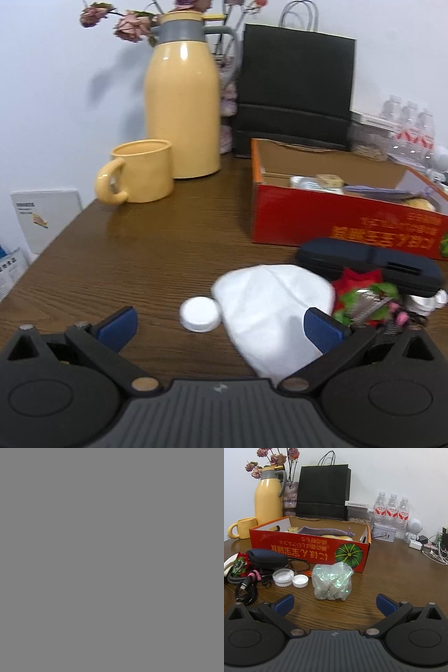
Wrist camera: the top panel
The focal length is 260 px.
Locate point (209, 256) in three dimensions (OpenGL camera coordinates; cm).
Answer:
(-1.5, -3.4, -26.8)

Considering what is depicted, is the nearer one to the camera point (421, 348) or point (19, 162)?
point (421, 348)

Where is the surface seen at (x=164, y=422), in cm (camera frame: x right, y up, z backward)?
(-1.3, -4.2, -4.2)

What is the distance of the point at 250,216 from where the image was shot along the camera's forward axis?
34.8cm

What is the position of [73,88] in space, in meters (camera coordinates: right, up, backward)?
(-0.475, 0.449, -0.638)

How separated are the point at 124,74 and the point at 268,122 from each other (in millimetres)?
443

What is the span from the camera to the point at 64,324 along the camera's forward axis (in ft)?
0.585

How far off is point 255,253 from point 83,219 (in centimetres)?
25.2

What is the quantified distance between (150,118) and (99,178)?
0.544 ft

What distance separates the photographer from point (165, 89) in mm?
377

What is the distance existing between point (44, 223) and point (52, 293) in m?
0.924

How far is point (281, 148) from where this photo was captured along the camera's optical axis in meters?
0.449

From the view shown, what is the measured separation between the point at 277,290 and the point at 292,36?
0.550m

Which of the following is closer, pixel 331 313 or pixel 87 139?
pixel 331 313

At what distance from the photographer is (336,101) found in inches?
19.42

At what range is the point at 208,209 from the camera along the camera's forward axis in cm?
35.8

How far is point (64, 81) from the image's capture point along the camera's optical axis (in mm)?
624

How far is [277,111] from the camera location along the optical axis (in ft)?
1.750

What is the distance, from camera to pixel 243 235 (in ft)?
1.004

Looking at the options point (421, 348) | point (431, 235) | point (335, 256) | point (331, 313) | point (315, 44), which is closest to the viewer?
point (421, 348)

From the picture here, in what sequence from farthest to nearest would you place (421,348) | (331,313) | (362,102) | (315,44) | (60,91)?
(60,91) > (362,102) > (315,44) > (331,313) > (421,348)

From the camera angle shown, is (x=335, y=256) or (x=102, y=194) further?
(x=102, y=194)

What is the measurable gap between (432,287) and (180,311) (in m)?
0.215
